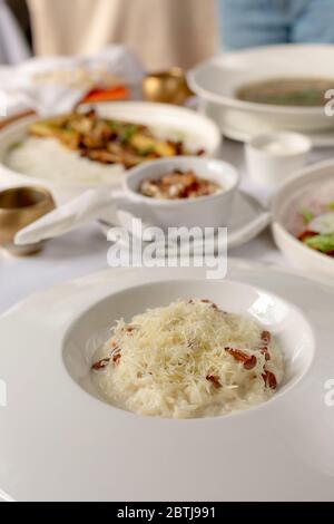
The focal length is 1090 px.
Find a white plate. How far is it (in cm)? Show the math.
Position in the image: (238, 220)
Edges: (100, 224), (269, 220)
Size in the image = sqrt((269 - 100)**2 + (224 - 220)**2) = 169 px
True size ~ 17.4 cm
Depth = focal length * true size / size in the image = 1090 * 17.4 / 169 = 112.2 cm
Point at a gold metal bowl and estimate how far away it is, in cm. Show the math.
Position in the image: (166, 87)
Edges: (143, 87), (188, 87)
Size in the image = 188 - 143 = 45 px
True size ~ 6.2 cm
Depth = focal length * true size / size in the image = 1090 * 6.2 / 45 = 150.2 cm
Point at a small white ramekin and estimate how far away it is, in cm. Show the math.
Position in the image: (277, 159)
Edges: (247, 170), (310, 141)
Size in the image = sqrt((310 - 247)**2 + (170 - 141)**2) = 69 px
True size ~ 7.9 cm
Depth = focal length * true size / size in the image = 1090 * 7.9 / 69 = 124.8 cm
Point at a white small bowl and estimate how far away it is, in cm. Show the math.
Position in the image: (184, 206)
Edges: (115, 196), (235, 192)
Size in the image = sqrt((235 - 115)**2 + (196 - 192)**2) = 120 px
True size ~ 12.1 cm
Depth = focal length * true size / size in the image = 1090 * 12.1 / 120 = 109.9 cm
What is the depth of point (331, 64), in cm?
152.1
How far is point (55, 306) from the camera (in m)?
0.952
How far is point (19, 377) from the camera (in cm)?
86.4
